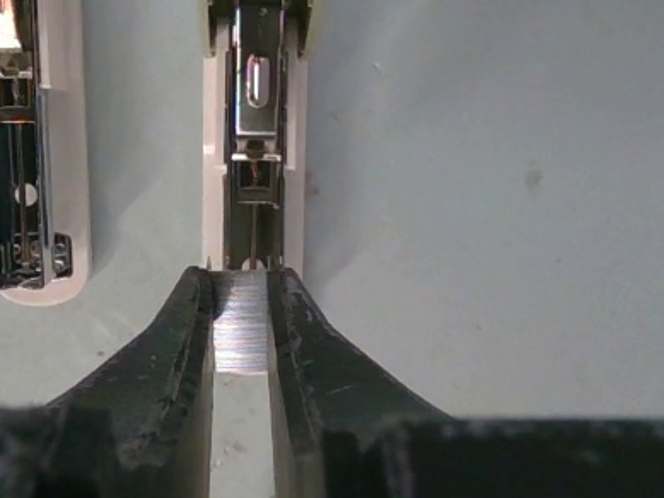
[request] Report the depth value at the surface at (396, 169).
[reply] Approx. 225 mm.
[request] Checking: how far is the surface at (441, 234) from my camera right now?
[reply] Approx. 230 mm.
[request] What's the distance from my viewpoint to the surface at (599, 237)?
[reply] Approx. 237 mm.
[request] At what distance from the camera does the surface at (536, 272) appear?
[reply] Approx. 236 mm.
